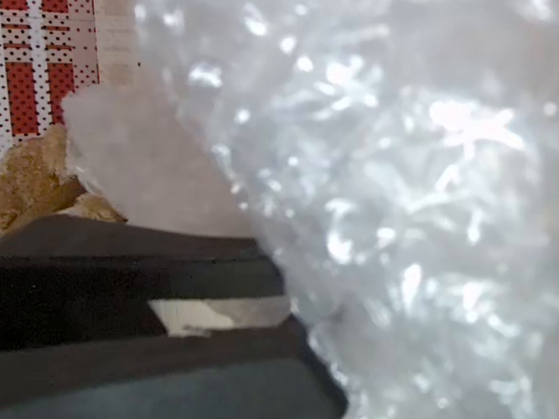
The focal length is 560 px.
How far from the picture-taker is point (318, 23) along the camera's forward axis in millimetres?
60

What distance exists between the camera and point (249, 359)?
9.7 centimetres

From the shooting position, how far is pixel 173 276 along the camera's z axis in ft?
0.444

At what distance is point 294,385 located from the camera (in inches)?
3.84

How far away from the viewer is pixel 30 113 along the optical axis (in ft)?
2.290

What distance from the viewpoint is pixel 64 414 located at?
0.330 feet
